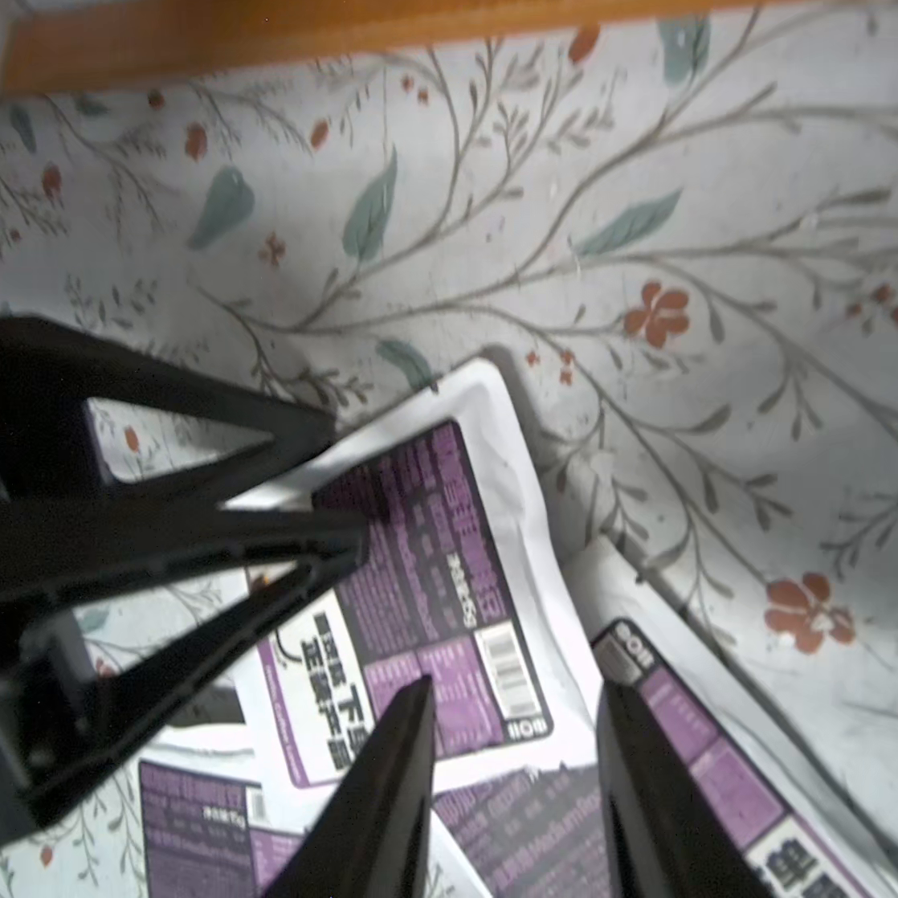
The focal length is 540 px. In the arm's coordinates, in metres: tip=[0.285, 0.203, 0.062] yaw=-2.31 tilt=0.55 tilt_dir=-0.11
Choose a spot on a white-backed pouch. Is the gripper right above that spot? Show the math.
White-backed pouch: pixel (452, 608)
Spot straight below the gripper: (594, 605)
Gap right in the image ≈ -0.040 m
Gap up in the image ≈ -0.005 m
Image right, in the arm's axes = (cos(yaw), sin(yaw)) = (cos(-2.31), sin(-2.31)) = (-0.674, -0.739)
Image up, in the arm's axes = (-sin(yaw), cos(yaw)) = (0.739, -0.674)
Move = gap right × image right + gap up × image up = -0.040 × (-0.674, -0.739) + (-0.005) × (0.739, -0.674) = (0.023, 0.033) m
Goal = tip + move = (0.285, 0.203) + (0.023, 0.033) = (0.308, 0.236) m
Length of the move = √(0.023² + 0.033²) = 0.040 m
Lined up (within 0.02 m)? 0.040 ≥ 0.02, so no
